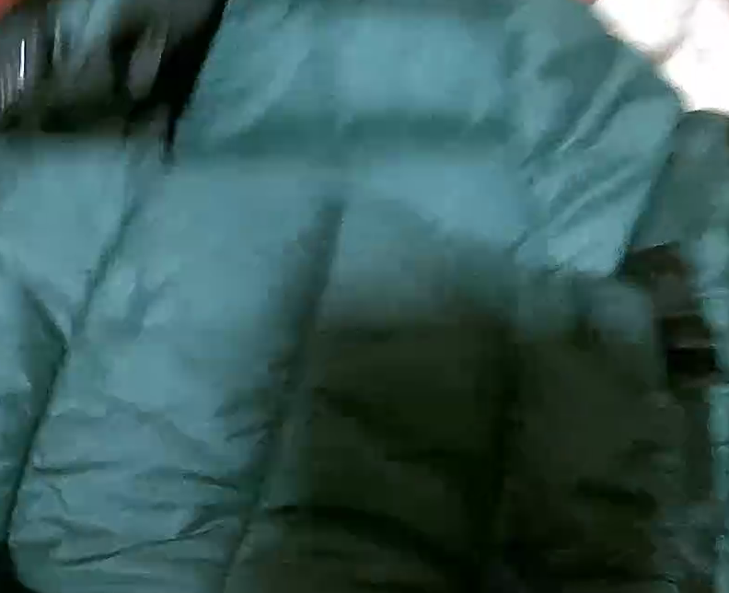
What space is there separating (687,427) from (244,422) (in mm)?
99

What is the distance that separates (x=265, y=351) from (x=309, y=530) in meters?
0.038

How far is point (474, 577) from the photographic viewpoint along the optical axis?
3.90 inches

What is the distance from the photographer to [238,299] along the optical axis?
0.120 meters

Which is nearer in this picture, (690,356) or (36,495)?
(36,495)

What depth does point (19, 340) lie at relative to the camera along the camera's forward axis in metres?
0.113

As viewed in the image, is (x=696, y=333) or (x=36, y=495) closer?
(x=36, y=495)

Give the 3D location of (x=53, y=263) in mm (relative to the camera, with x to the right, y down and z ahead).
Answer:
(-76, -10, 126)

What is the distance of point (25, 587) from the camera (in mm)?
86

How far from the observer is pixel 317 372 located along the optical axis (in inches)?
4.48

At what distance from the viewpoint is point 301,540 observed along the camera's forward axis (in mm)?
97

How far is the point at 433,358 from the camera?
0.388ft

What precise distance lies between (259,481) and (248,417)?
0.042ft

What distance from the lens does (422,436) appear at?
11.0 centimetres

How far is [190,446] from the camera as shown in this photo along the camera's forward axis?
102 millimetres

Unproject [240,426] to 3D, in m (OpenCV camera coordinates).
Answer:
(-0.024, 0.025, 0.107)

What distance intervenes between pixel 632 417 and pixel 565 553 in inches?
1.31

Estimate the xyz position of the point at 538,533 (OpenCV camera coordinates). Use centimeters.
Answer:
(3.7, 4.5, 10.3)

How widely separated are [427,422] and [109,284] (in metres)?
0.077

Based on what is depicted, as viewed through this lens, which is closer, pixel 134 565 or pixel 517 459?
pixel 134 565

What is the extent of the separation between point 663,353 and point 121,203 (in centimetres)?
13.8
